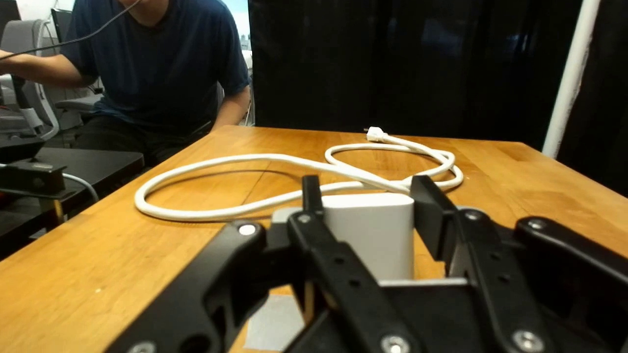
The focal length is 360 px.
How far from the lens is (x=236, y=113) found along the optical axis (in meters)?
0.98

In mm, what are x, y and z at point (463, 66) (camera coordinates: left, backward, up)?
(-333, -807, 250)

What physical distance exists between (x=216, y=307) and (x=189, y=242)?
9.16 inches

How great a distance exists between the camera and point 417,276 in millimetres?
270

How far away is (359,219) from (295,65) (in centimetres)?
75.2

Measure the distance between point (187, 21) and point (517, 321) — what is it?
3.205 ft

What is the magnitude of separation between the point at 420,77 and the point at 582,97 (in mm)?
325

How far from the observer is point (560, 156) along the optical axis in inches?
31.35

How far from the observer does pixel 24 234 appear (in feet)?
1.03

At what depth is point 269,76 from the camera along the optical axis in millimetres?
870

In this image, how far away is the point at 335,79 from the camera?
33.51 inches

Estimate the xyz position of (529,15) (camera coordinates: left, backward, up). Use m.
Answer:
(-0.456, -0.767, 0.346)

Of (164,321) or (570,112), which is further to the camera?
(570,112)

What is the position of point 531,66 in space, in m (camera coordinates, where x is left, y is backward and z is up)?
(-0.475, -0.793, 0.245)

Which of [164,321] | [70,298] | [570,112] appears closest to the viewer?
[164,321]

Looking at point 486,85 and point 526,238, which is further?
point 486,85

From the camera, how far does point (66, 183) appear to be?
393mm

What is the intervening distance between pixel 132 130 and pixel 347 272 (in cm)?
116.8

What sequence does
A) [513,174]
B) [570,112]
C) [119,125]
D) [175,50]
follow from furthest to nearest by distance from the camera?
[119,125], [175,50], [570,112], [513,174]

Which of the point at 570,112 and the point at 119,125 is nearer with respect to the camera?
the point at 570,112

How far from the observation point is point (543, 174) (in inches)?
21.54

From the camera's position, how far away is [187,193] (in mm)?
405

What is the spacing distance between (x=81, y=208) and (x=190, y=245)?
171 mm
